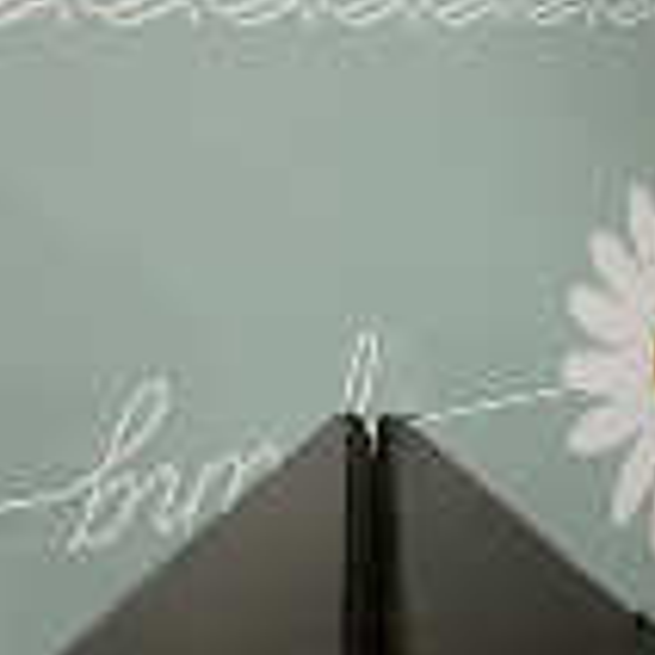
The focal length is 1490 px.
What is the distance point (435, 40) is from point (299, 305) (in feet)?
0.289

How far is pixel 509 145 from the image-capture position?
42.8 centimetres

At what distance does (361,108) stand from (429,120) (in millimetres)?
23

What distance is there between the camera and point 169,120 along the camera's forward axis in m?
0.365

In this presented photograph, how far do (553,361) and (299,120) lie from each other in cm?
11.0

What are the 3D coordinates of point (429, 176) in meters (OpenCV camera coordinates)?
(0.028, -0.042, 0.411)

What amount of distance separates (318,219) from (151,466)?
0.079 metres

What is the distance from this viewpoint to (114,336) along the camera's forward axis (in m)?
0.357

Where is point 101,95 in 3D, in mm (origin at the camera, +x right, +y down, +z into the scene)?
(-54, -55, 355)

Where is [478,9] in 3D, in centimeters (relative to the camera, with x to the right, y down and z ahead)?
(4.4, -9.2, 42.2)

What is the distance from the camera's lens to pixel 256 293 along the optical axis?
14.92 inches

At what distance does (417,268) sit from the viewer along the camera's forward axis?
408 mm

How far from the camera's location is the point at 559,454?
43.7 centimetres

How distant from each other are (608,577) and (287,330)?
137mm

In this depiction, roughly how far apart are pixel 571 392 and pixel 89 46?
7.01 inches

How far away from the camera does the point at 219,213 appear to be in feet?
1.224

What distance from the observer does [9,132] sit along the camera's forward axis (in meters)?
0.342

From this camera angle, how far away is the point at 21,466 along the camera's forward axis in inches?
13.53
